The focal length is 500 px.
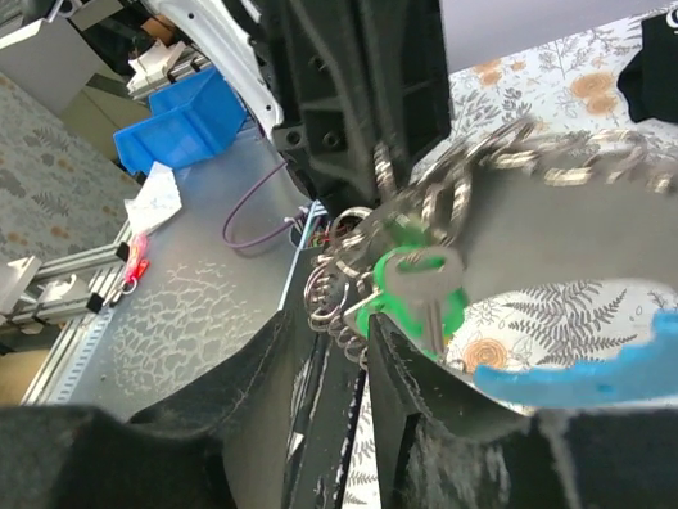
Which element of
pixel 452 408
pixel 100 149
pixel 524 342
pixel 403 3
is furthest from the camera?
pixel 100 149

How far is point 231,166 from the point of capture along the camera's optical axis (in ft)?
2.95

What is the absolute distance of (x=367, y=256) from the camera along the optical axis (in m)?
0.15

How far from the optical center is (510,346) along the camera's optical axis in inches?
17.25

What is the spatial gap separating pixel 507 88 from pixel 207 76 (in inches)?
22.70

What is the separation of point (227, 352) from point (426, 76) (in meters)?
0.48

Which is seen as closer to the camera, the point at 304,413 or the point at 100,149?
the point at 304,413

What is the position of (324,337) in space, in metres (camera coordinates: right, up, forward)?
(-0.016, -0.090, 0.546)

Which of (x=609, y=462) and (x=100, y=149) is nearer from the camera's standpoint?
(x=609, y=462)

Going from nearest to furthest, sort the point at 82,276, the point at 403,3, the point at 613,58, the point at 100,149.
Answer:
the point at 403,3 → the point at 613,58 → the point at 82,276 → the point at 100,149

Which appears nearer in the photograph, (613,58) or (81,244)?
(613,58)

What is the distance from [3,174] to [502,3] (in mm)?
2044

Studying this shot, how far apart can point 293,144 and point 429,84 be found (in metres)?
0.06

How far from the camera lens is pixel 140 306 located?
0.76 m

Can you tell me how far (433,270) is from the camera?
0.460 ft

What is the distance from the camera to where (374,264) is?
0.15 m

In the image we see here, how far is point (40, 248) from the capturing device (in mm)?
2050

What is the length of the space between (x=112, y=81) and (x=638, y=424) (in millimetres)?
3100

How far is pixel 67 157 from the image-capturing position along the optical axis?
7.381 feet

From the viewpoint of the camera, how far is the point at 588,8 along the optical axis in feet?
2.24

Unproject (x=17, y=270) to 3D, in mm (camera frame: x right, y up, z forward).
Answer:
(-635, -32, 975)

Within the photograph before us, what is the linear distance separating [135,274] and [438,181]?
0.78 m

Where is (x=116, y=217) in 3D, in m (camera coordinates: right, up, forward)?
(-1.066, 0.175, 2.385)
